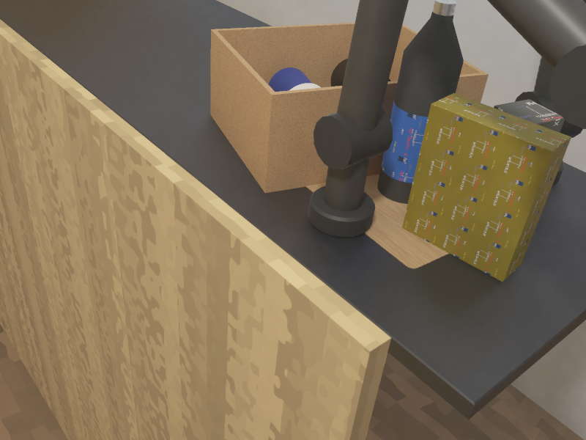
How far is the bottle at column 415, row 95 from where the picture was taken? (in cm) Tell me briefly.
Maybe 86.6 centimeters.

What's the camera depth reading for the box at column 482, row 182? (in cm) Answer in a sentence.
I'd say 78.3 centimeters.

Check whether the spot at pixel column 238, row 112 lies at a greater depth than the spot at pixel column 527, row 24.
yes

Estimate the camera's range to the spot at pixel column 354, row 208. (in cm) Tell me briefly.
87.3 centimeters or so.

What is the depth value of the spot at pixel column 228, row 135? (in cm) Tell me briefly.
108.8 centimeters or so.

